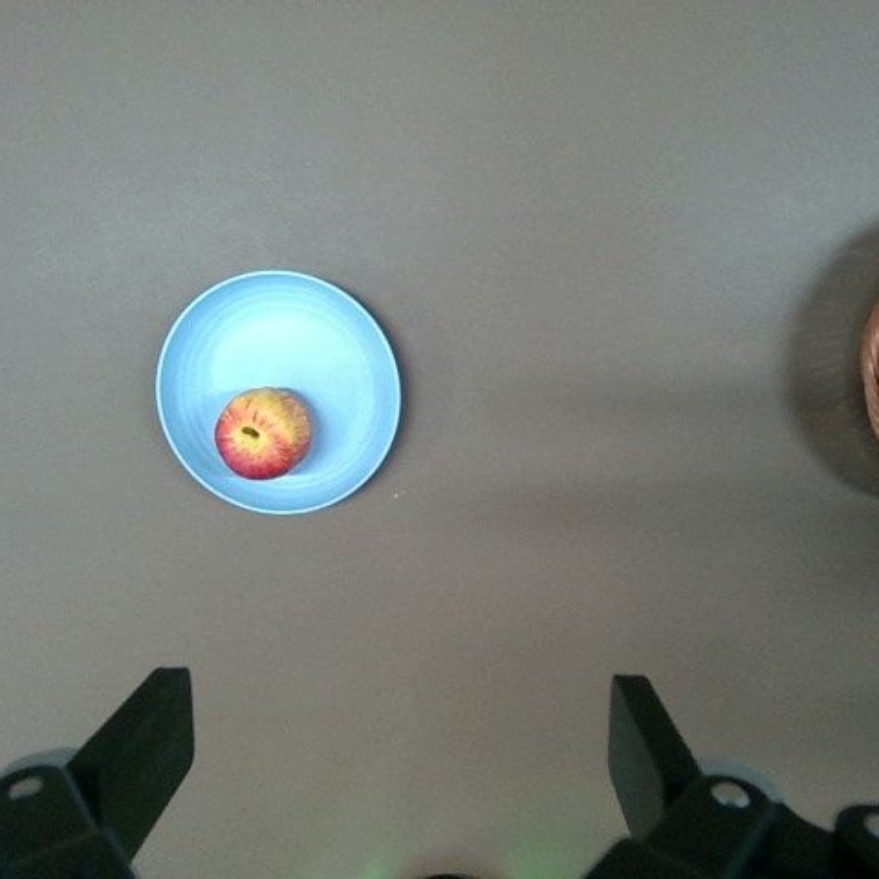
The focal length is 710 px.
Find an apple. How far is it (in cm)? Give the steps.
Pixel: (266, 433)
Edge pixels: (215, 439), (311, 428)
Size in pixels = √((311 − 215)² + (439 − 428)²) = 97 px
True size ≈ 7.4 cm
Distance = focal length × true size ÷ size in pixels = 710 × 7.4 ÷ 97 = 54.2 cm
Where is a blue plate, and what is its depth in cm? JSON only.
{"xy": [314, 359], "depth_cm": 58.7}
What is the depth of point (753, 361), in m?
0.590
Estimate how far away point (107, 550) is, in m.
0.627
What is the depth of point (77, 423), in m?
0.606
